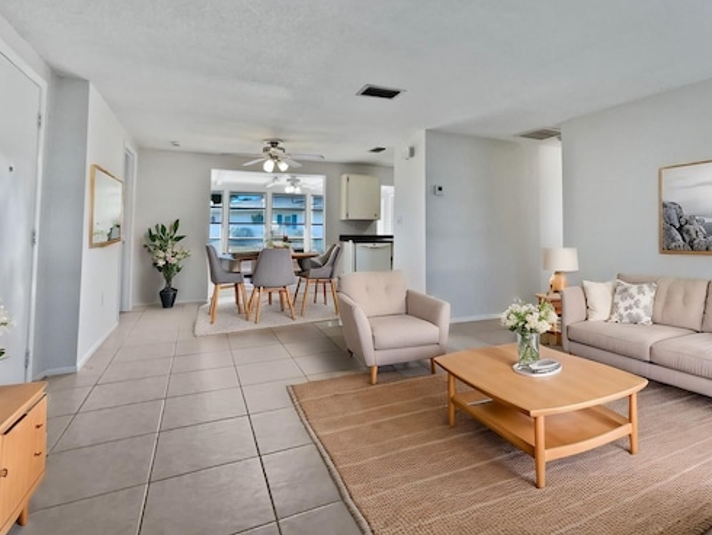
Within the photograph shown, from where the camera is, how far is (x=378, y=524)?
166 cm

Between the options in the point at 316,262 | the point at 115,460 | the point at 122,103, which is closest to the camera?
the point at 115,460

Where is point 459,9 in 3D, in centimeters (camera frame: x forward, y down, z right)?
(218, -153, 62)

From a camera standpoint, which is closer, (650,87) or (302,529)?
(302,529)

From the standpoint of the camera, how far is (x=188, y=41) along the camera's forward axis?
273 cm

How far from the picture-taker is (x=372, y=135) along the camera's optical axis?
5349 millimetres

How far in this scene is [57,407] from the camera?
287 cm

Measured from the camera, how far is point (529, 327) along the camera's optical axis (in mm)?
2274

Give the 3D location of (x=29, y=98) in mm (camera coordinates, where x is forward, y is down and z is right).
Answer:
(2930, -1216, -2293)

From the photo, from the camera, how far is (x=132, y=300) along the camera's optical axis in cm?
649

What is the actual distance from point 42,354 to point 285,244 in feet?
12.1

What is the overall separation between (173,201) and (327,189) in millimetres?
2645

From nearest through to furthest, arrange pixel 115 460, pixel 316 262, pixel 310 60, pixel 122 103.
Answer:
pixel 115 460
pixel 310 60
pixel 122 103
pixel 316 262

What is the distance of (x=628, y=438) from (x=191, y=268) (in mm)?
6417

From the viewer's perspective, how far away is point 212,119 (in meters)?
4.72

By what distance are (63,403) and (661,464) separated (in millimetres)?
3691

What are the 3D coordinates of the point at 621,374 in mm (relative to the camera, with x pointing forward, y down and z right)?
(2192, 614, 1547)

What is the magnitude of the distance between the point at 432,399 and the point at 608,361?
59.0 inches

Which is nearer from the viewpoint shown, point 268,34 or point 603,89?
point 268,34

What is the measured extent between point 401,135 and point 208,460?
4396 millimetres

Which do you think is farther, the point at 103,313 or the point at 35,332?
the point at 103,313

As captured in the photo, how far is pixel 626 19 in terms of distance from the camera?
2.20 metres

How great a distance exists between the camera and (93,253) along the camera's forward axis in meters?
4.01
